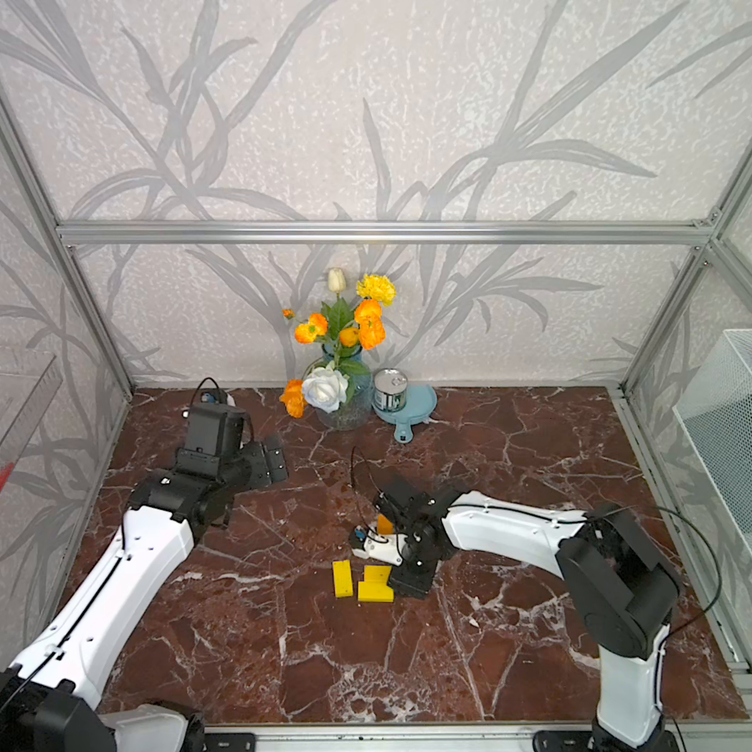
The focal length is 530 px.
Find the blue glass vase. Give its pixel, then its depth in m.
(340, 359), 1.009 m
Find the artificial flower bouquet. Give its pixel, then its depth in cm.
(354, 320), 78.6 cm
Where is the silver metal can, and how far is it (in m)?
(390, 382), 1.163 m
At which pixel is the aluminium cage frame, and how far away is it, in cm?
(77, 234), 95.1 cm
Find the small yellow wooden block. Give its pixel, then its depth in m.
(342, 569), 0.933 m
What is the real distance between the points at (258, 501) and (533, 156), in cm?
78.8
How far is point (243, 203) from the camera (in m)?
0.939
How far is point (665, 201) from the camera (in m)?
0.941
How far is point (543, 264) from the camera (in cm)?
104.5
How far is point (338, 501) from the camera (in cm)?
103.5
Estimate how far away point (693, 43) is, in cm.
76.5
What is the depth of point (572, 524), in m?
0.547
